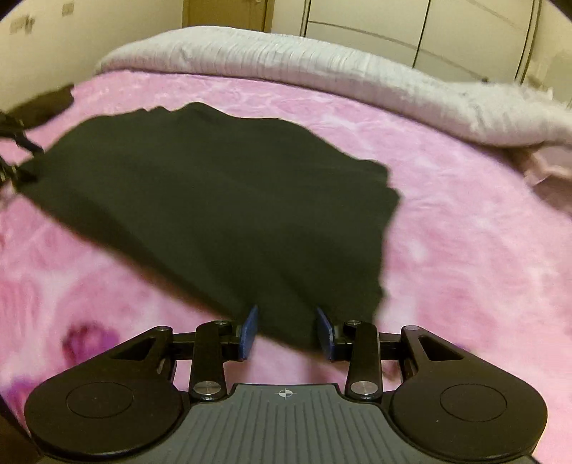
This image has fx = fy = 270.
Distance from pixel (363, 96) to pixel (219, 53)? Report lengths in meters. about 0.408 m
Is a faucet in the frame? no
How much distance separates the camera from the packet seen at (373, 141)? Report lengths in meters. I can't spot any packet.
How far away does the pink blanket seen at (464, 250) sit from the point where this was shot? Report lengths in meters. about 0.224 m
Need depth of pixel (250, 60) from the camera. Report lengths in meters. about 0.549 m
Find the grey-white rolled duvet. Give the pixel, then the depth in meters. (321, 60), 0.500 m
